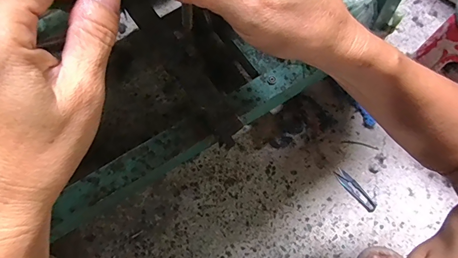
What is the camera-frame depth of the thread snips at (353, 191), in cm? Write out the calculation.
Edge pixels: (333, 171), (373, 211)
Physical size across the view: about 11.3 cm
Size in pixels = sqrt((373 - 333)^2 + (211 - 171)^2) = 57 px
Focal length: about 350 px
Distance = focal length * physical size / size in pixels = 350 * 11.3 / 57 = 69.4 cm
